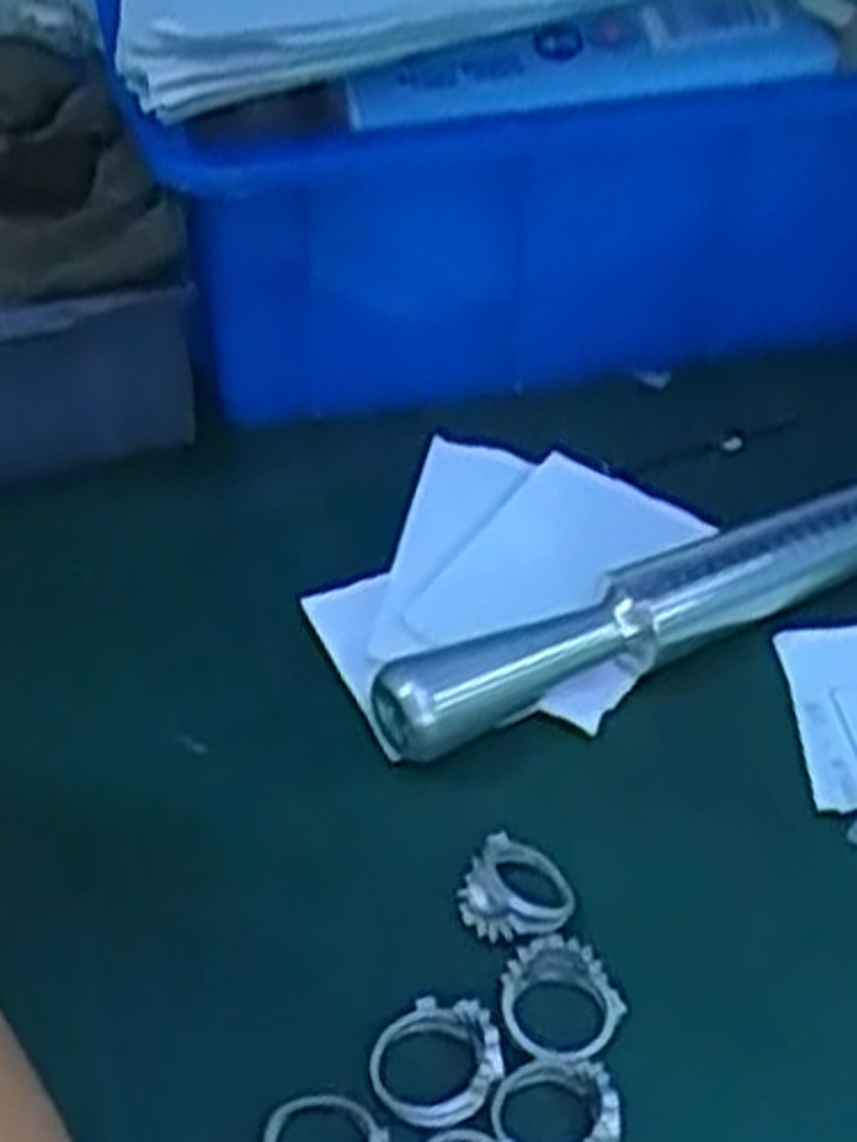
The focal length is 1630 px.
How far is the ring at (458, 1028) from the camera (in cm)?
29.5
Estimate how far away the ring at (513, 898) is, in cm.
32.0
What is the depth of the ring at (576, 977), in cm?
30.3
